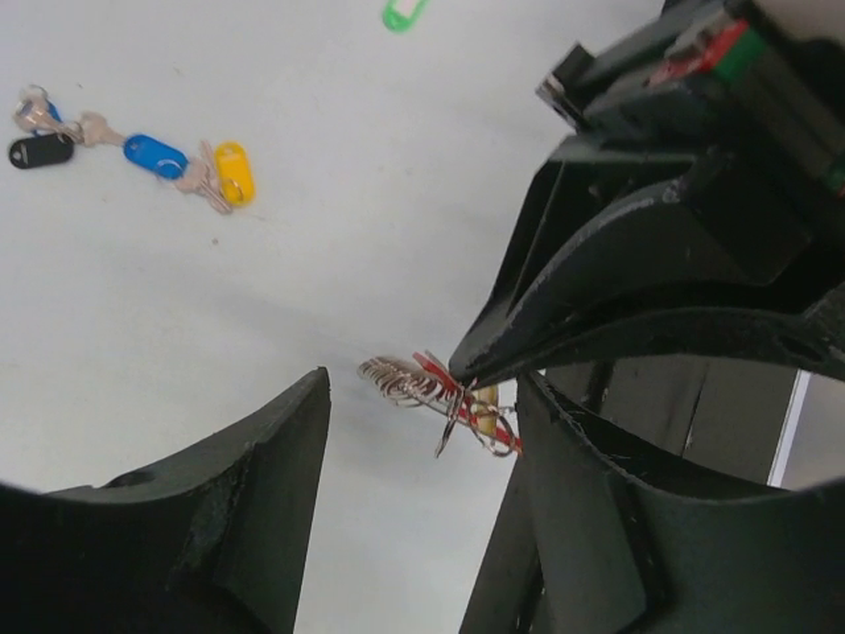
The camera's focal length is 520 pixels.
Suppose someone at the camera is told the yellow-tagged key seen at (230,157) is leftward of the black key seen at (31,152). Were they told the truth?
No.

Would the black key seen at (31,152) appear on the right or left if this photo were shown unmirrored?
Left.

